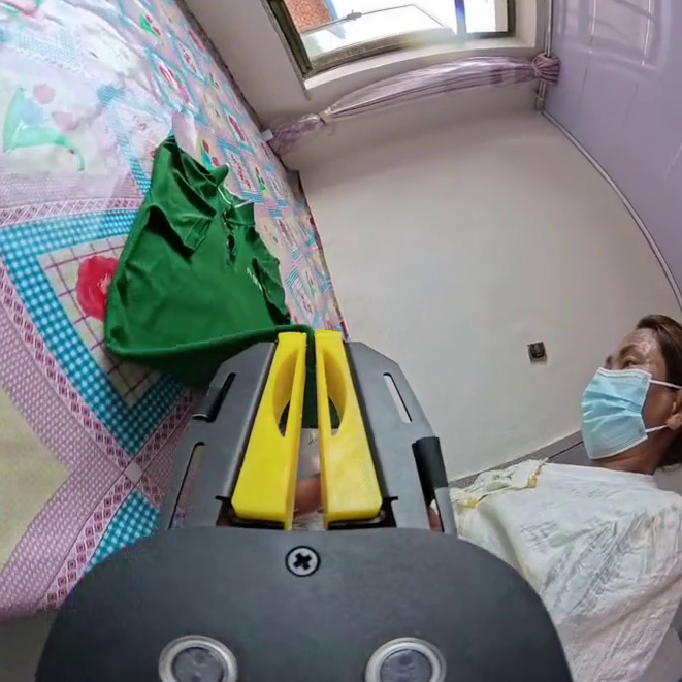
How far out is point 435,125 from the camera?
192.5 centimetres

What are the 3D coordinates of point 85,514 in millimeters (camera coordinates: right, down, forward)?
(-234, 165, 174)

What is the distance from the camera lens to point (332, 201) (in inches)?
80.41

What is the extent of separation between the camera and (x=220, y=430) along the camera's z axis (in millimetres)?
76

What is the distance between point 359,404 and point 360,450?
1.6 cm

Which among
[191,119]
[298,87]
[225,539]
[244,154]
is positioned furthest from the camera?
[298,87]

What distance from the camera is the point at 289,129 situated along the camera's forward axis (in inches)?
66.98

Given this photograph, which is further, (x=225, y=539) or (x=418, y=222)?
(x=418, y=222)

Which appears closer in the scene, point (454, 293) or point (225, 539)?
point (225, 539)

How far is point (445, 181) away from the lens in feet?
6.092

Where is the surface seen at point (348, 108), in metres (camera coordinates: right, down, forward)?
(0.087, -1.590, 1.634)

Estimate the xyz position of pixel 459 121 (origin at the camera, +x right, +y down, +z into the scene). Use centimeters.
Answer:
(102.5, -179.6, 190.8)

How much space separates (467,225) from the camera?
1.761 m

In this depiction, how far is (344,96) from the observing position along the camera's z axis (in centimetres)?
164.2

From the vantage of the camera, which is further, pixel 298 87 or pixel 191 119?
pixel 298 87

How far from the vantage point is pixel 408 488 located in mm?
67

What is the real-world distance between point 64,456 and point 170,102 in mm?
810

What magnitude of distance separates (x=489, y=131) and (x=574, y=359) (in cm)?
184.4

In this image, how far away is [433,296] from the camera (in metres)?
1.739

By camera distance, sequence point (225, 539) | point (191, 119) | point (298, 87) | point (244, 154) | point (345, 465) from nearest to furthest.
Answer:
point (225, 539)
point (345, 465)
point (191, 119)
point (244, 154)
point (298, 87)

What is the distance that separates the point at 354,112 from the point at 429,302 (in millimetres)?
1406

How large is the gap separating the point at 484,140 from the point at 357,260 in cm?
147.3

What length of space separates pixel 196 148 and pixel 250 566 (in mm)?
861
